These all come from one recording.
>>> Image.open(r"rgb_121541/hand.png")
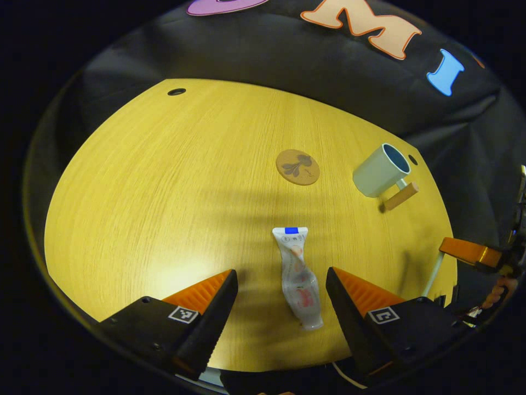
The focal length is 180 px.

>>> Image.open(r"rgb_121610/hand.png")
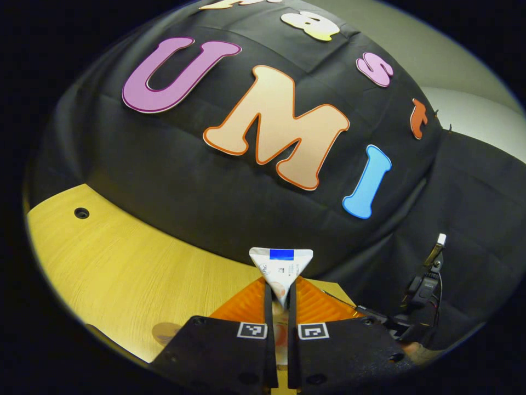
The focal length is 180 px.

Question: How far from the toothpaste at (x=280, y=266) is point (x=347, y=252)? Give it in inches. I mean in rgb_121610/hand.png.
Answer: 23.0

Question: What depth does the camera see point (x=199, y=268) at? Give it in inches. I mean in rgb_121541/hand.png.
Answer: 7.4

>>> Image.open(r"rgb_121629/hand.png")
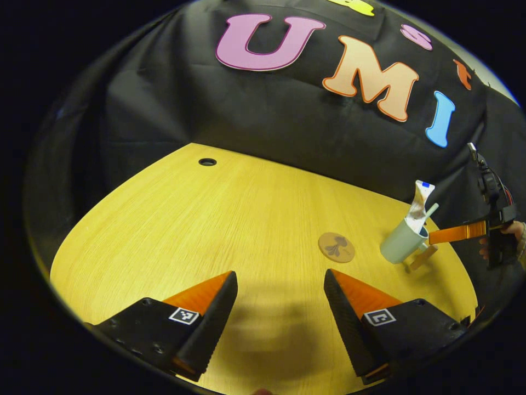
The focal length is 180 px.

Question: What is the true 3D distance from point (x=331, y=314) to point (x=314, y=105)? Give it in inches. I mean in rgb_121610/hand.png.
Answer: 20.0

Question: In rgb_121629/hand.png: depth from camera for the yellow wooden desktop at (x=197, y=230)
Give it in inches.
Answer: 10.6

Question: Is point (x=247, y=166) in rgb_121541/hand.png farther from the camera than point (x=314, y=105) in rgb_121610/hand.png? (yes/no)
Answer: no

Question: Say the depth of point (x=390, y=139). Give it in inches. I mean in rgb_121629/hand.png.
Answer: 18.2

